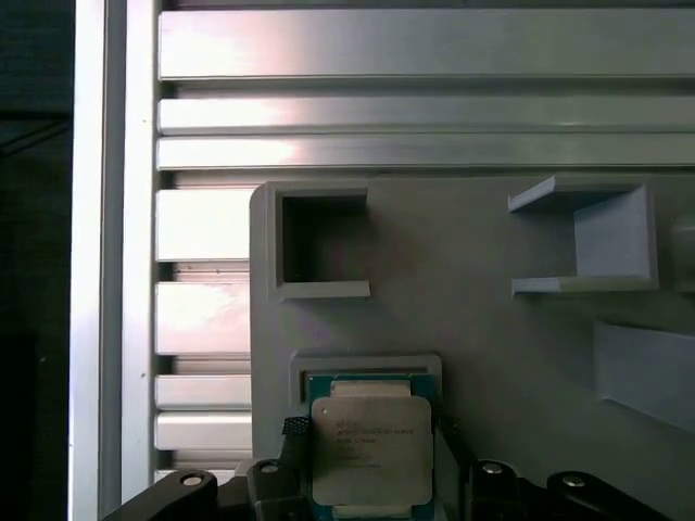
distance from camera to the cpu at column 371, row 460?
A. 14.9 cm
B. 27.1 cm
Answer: A
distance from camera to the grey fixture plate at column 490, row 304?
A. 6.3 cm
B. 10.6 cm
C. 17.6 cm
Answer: C
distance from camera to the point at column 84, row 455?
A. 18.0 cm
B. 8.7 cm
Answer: A
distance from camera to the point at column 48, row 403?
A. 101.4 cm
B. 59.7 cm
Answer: A
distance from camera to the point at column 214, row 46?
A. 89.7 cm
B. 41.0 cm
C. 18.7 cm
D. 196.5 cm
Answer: C
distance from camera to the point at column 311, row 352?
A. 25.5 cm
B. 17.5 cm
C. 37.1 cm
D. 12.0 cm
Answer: B
